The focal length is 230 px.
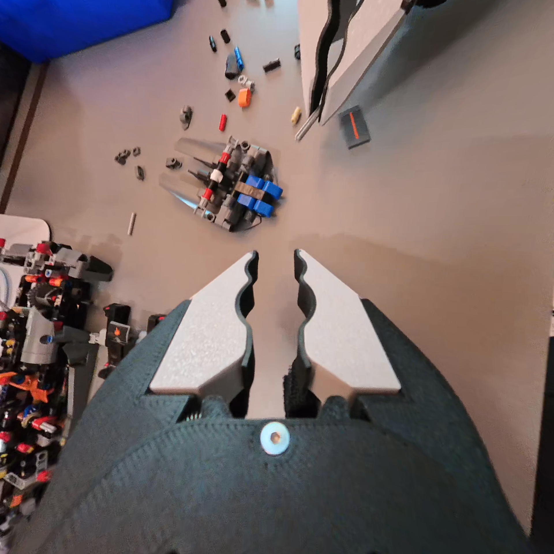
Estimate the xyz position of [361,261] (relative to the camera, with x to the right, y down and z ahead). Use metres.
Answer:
(0.060, -0.011, 0.165)

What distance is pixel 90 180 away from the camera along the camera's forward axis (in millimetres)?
276

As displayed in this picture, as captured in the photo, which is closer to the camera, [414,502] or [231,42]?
[414,502]

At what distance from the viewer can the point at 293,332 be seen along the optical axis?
6.82 inches

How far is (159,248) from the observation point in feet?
0.744

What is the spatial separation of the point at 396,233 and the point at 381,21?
11.3cm

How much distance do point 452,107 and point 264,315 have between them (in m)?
0.198

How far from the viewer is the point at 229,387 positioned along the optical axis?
69 millimetres

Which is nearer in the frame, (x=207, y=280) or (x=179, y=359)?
(x=179, y=359)

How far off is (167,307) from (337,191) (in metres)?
0.177

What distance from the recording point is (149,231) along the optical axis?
23.4 cm

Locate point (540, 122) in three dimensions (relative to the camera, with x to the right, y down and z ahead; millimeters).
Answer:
(162, -95, 142)

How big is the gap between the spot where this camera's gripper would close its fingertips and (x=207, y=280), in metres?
0.082

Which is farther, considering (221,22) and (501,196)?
(221,22)

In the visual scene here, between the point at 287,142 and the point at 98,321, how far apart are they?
0.254 m

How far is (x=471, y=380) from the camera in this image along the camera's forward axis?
136mm

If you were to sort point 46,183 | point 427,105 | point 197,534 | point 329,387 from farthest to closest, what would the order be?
point 46,183 → point 427,105 → point 329,387 → point 197,534

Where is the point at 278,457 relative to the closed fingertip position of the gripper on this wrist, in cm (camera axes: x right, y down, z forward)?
(0.0, 5.2, -10.5)

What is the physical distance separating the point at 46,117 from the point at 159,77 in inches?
7.96

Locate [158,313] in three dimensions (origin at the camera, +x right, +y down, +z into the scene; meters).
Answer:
(-0.110, 0.034, 0.216)

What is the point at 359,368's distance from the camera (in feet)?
0.221

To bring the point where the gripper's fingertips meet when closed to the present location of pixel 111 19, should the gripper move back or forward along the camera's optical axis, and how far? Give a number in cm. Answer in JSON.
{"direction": "forward", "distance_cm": 12.4}

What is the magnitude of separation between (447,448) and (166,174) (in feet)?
0.827

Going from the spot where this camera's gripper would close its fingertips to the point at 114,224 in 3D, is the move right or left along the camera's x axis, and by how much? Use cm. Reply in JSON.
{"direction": "left", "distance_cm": 17.6}

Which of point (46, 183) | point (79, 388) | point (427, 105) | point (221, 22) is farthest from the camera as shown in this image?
point (46, 183)

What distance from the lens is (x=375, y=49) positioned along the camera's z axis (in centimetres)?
12.8

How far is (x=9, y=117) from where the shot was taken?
1.151 feet
